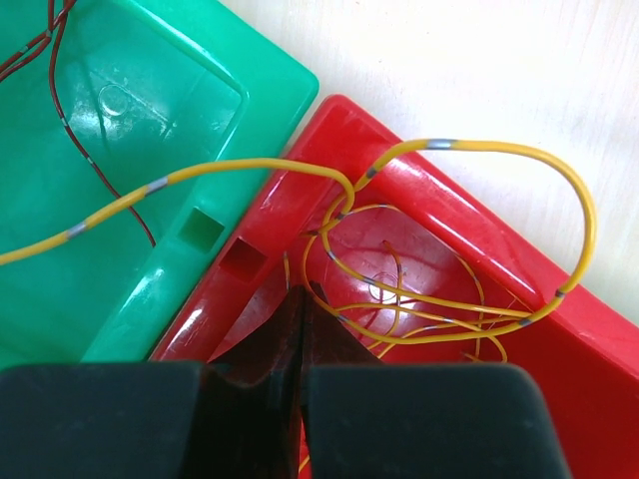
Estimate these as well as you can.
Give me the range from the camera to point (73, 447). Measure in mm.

roughly 30 millimetres

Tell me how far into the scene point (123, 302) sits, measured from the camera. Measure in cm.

roughly 8.1 centimetres

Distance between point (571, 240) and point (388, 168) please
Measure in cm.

roughly 12.9 centimetres

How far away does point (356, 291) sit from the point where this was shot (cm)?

roughly 15.8 centimetres

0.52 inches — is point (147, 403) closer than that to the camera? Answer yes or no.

no

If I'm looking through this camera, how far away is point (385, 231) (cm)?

roughly 15.2 centimetres

